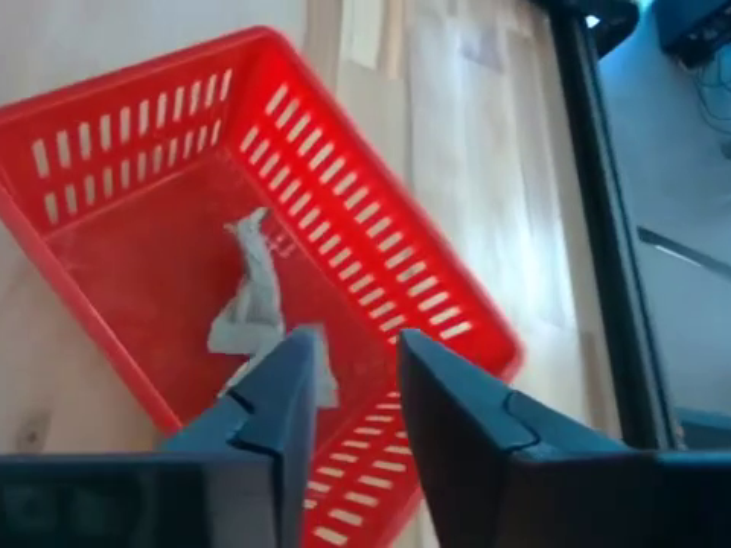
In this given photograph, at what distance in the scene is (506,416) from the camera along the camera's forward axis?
68mm

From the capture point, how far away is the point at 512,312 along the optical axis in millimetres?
269

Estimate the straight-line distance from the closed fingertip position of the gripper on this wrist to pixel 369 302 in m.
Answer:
0.100

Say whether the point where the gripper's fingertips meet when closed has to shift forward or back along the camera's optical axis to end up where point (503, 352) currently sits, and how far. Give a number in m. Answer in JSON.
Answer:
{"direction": "forward", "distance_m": 0.071}

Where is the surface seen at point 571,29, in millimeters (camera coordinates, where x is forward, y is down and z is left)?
(397, -190, -159)

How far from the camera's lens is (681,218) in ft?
7.441

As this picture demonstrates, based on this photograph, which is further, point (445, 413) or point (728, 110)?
point (728, 110)

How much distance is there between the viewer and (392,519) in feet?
0.440

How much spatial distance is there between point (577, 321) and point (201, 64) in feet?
0.790

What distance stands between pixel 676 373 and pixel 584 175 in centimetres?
181.0

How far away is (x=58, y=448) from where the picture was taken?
0.476 feet

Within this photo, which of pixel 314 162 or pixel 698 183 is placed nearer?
pixel 314 162

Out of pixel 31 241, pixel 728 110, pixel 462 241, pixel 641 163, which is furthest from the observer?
pixel 728 110

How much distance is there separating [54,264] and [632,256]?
0.314m

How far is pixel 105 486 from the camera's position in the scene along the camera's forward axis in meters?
0.033

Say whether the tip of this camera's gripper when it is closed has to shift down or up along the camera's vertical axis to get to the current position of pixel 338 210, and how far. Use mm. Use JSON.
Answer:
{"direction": "up", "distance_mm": 43}

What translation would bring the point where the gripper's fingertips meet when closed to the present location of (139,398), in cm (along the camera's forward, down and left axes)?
(0.3, 1.1, 5.4)

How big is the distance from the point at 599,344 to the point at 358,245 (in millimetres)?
175

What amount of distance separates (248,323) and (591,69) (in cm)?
34.3

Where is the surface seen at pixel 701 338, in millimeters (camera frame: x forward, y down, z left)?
(2002, 246, -1273)

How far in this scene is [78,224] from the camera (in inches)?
6.59

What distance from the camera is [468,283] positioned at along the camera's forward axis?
7.08 inches

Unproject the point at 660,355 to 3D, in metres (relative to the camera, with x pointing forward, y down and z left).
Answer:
(0.291, 0.045, -0.163)

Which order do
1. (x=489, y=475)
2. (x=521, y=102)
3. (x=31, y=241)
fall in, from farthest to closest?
(x=521, y=102) > (x=31, y=241) > (x=489, y=475)

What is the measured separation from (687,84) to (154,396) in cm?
343.7

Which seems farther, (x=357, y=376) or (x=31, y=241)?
(x=357, y=376)

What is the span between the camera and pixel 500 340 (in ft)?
0.598
